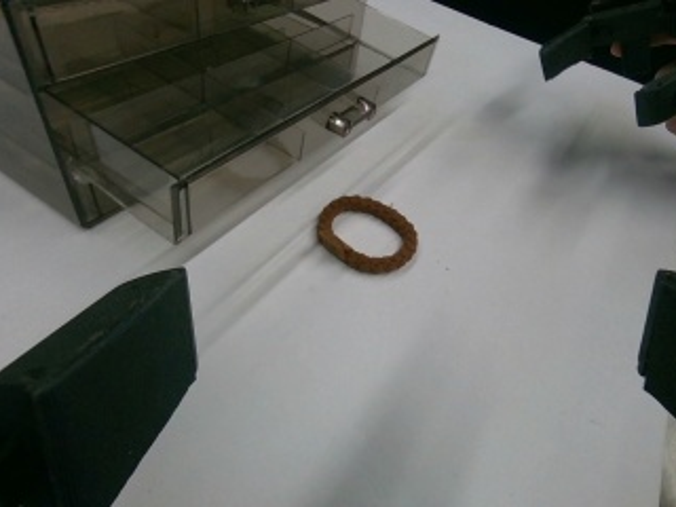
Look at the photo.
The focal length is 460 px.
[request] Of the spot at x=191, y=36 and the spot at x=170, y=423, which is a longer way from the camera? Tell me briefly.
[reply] The spot at x=191, y=36 is the farther one.
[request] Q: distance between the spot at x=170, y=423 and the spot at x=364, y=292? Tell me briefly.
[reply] Somewhere around 0.10 m.
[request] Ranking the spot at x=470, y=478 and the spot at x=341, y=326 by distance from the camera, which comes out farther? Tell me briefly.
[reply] The spot at x=341, y=326 is farther.
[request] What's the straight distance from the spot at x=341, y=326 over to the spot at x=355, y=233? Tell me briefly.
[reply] Approximately 0.06 m.
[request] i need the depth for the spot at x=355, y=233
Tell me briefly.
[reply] It's 0.26 m away.
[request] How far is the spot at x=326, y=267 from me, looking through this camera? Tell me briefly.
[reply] Around 0.24 m.
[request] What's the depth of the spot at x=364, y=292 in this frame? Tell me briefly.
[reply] I'd say 0.23 m.
